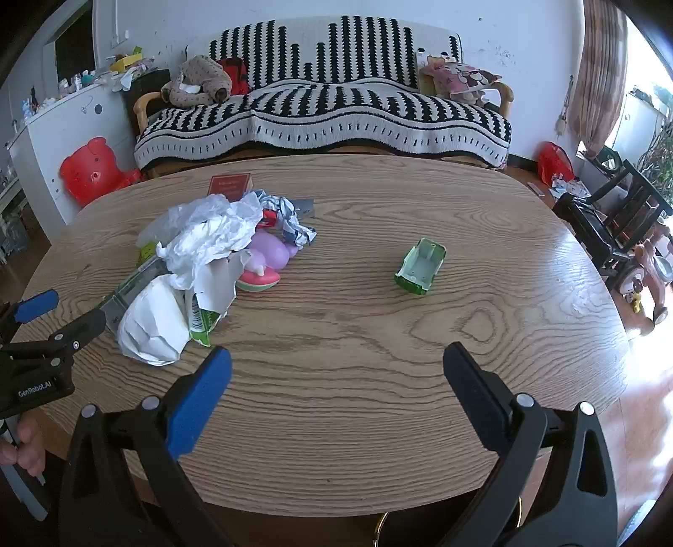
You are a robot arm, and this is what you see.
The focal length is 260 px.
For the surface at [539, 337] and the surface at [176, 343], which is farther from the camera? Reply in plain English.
The farther one is the surface at [539, 337].
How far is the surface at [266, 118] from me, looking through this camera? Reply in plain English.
It's roughly 78.2 cm from the lens.
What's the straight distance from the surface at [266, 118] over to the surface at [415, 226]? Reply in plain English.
Close to 77.1 cm.
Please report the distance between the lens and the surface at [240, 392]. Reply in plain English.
The depth is 18.5 cm.
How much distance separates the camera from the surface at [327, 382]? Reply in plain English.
Roughly 19.4 cm from the viewpoint.
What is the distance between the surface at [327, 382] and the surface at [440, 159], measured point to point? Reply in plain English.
Around 96.9 cm.
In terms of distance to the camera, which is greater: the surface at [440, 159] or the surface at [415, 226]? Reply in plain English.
The surface at [440, 159] is farther.
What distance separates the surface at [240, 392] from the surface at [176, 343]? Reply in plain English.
6.6 cm
